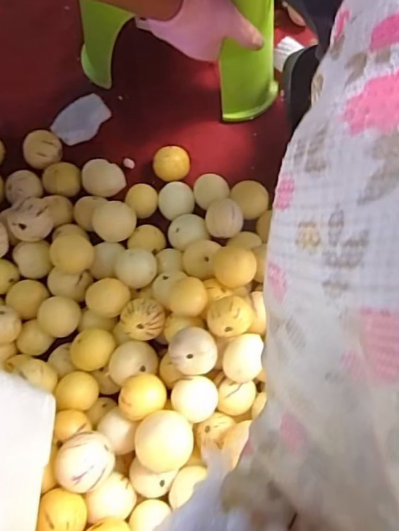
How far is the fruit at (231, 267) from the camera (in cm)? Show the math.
Edges: (211, 267), (257, 267)
Real size ~ 5.3 cm
Apparent size = 257 - 211 = 46 px
Focal length ~ 450 px
Distance = focal length * real size / apparent size = 450 * 5.3 / 46 = 51.8 cm
